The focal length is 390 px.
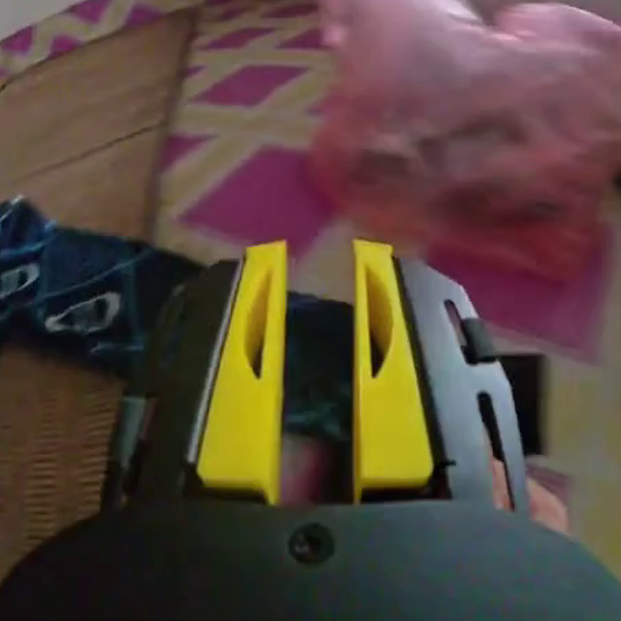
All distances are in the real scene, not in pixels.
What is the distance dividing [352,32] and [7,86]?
165.4cm

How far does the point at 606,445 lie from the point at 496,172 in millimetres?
278

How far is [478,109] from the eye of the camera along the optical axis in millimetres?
329

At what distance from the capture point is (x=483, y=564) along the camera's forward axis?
0.150ft

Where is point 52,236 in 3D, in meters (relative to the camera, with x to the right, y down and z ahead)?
(-0.356, -0.089, 0.460)

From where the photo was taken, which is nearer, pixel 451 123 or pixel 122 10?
pixel 451 123

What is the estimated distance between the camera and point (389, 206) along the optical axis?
0.41 m

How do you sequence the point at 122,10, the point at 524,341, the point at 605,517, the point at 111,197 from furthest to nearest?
the point at 122,10
the point at 111,197
the point at 524,341
the point at 605,517

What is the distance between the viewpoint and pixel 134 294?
0.38m

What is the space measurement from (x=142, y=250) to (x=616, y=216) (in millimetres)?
592

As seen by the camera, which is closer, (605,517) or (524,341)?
(605,517)

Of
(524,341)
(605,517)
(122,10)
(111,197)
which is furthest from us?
(122,10)

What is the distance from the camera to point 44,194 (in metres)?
0.55

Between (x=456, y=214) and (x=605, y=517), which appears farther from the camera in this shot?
(x=456, y=214)

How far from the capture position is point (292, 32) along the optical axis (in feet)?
2.71

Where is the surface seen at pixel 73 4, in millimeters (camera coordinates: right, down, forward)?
(-1057, -1256, 1139)

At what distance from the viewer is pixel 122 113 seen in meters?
0.68

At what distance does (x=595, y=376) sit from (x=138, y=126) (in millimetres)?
782

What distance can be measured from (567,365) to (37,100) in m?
1.40

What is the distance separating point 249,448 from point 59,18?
2003 mm

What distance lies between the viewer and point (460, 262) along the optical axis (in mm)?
388

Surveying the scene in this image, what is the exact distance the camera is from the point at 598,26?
0.25m

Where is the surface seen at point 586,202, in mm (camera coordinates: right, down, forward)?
(294, -104, 337)
